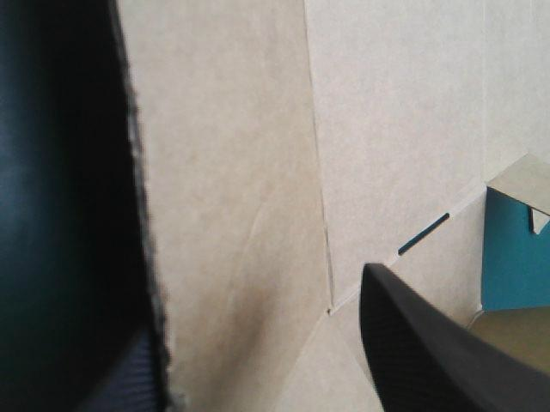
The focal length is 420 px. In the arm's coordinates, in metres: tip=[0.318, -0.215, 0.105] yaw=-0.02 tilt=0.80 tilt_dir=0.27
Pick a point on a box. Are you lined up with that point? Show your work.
Box: at (240, 171)
Going straight down, the gripper lands at: (263, 290)
Offset right in the image ≈ -0.011 m
Offset up in the image ≈ 0.036 m
Image right, in the arm's axes = (cos(yaw), sin(yaw)) = (cos(-0.02), sin(-0.02)) = (1.000, -0.020)
Image up, in the arm's axes = (-sin(yaw), cos(yaw)) = (0.020, 1.000)
Move = offset right × image right + offset up × image up = -0.011 × (1.000, -0.020) + 0.036 × (0.020, 1.000) = (-0.010, 0.036) m
New position = tip + move = (0.318, -0.215) + (-0.010, 0.036) = (0.308, -0.179) m
Length of the move = √((-0.010)² + 0.036²) = 0.037 m
Lined up (within 0.02 m)? 0.037 ≥ 0.02, so no
